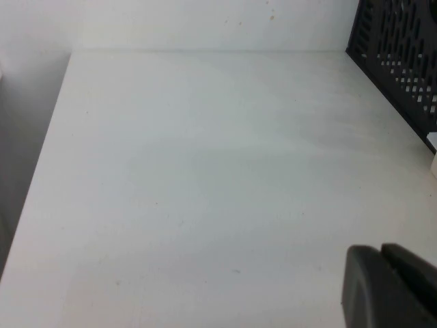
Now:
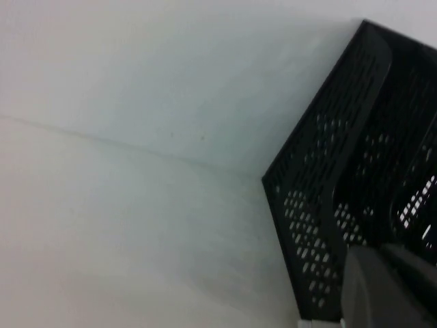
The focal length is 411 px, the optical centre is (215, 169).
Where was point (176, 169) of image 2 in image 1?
[254, 60]
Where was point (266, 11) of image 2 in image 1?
out of view
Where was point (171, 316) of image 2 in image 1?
[286, 163]
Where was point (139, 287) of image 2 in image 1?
[247, 147]
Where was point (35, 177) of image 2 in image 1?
[124, 85]
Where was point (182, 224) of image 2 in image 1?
[274, 98]
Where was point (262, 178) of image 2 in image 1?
[346, 50]
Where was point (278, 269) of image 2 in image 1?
[389, 116]
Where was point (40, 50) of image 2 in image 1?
out of view
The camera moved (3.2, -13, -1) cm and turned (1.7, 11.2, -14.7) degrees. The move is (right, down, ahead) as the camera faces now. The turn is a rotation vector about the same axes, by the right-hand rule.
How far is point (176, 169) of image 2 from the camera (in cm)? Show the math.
Match in image 1: (254, 60)
Lens distortion: small
Without the rotation = (254, 60) rotated by (-1.7, -11.2, 14.7) degrees = (199, 76)
Disparity in y = 76 − 169 = -93 px
Pixels from centre = 76 − 169 = -93 px
Depth = (focal length × move down − pixels from centre × move ahead) / disparity = (411 × (-13) − (-93) × (-1)) / (-93) = (-5343 − 93) / (-93) = -5436 / (-93) = 58.5 cm
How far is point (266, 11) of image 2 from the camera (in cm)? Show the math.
Match in image 1: out of view, so can't triangulate
Depth ≈ 46.7 cm
